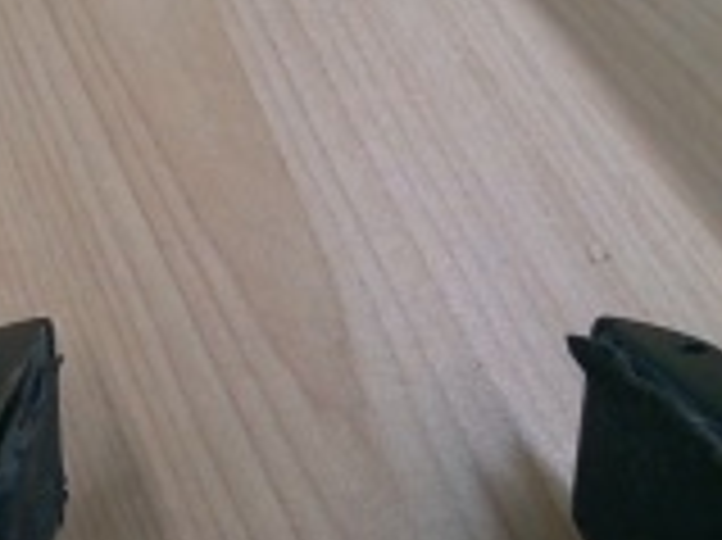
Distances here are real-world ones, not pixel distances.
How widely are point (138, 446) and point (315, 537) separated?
0.072 feet

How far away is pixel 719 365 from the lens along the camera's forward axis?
8.6 cm

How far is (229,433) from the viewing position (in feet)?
0.36

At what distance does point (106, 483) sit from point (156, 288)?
25 mm

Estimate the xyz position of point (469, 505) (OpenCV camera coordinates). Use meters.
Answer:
(0.012, 0.026, 0.108)

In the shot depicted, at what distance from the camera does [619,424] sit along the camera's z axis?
0.09 meters

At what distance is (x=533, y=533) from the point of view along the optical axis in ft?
0.35

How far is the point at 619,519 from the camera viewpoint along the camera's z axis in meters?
0.09

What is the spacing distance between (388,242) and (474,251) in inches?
0.42

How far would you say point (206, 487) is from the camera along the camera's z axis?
0.346ft

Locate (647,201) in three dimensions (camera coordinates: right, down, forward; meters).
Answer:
(0.036, -0.009, 0.133)

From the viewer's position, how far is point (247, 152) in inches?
5.14

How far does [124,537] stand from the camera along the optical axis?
102 mm

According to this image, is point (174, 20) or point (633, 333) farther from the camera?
point (174, 20)

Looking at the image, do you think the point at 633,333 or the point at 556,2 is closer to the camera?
the point at 633,333

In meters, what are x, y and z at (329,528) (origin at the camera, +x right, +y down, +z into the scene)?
(-0.004, 0.028, 0.105)

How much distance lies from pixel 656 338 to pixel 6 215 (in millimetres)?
78

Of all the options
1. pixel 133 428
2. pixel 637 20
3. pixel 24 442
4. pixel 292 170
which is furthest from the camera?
pixel 637 20

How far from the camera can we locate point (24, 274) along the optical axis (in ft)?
0.38

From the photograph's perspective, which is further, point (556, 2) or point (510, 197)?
point (556, 2)

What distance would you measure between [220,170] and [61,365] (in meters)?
0.03

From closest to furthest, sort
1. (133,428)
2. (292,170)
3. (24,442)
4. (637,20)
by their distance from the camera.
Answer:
(24,442) < (133,428) < (292,170) < (637,20)
